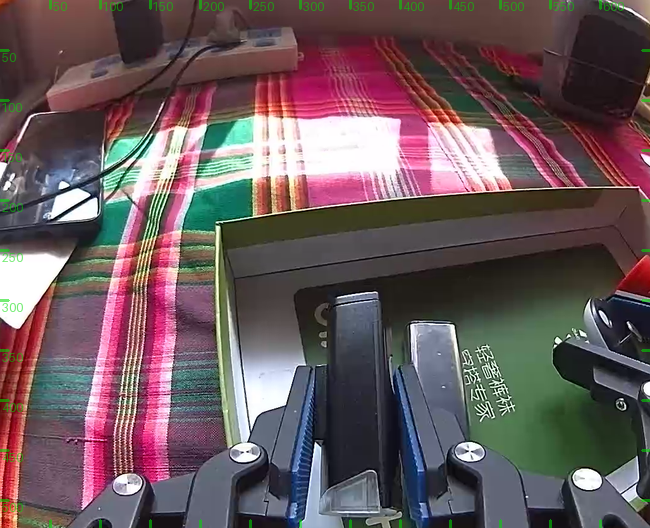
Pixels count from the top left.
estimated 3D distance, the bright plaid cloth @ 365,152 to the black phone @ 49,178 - 8.1 inches
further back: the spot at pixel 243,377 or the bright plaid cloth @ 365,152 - the bright plaid cloth @ 365,152
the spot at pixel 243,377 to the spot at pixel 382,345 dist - 2.4 inches
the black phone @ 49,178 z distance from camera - 7.8 inches
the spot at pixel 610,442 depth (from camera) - 4.8 inches
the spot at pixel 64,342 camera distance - 6.0 inches
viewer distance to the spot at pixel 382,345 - 4.4 inches
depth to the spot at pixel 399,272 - 7.0 inches
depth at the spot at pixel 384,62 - 14.2 inches
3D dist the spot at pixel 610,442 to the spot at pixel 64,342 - 9.9 inches
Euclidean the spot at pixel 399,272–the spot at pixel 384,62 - 11.0 inches
